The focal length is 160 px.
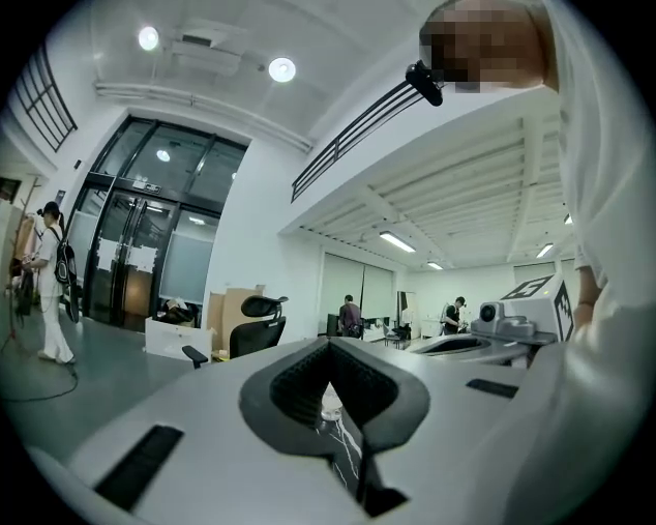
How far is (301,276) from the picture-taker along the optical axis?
3.373m

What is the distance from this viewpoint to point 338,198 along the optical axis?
184.6 cm

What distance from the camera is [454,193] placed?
169.4 centimetres

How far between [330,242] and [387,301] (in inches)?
124.28

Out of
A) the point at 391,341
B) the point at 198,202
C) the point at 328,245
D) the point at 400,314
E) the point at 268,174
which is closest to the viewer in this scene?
the point at 198,202

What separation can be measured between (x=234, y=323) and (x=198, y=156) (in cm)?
362.3

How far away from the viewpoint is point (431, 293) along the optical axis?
523.0cm

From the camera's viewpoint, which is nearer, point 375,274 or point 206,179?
point 206,179

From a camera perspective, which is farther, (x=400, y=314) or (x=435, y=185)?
(x=400, y=314)

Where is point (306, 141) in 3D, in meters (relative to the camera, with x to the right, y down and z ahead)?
(-0.513, -2.972, 3.265)

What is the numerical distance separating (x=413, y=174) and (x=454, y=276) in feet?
16.307

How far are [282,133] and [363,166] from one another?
3.048 m

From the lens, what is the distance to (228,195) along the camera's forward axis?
2.578 meters

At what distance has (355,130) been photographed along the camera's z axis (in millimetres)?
1819

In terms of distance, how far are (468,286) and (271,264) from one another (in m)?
6.139

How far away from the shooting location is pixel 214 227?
265.7cm

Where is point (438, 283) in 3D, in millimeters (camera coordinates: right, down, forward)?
(4109, 770, 5138)

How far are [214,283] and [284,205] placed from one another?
6.883 ft

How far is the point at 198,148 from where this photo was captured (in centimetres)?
245.6

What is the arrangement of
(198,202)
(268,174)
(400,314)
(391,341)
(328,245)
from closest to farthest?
(198,202) → (268,174) → (328,245) → (391,341) → (400,314)

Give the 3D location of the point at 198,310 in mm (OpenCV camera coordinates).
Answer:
(-2367, 870, 2308)

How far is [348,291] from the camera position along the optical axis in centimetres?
432.4

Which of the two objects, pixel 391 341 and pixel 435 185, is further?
pixel 391 341
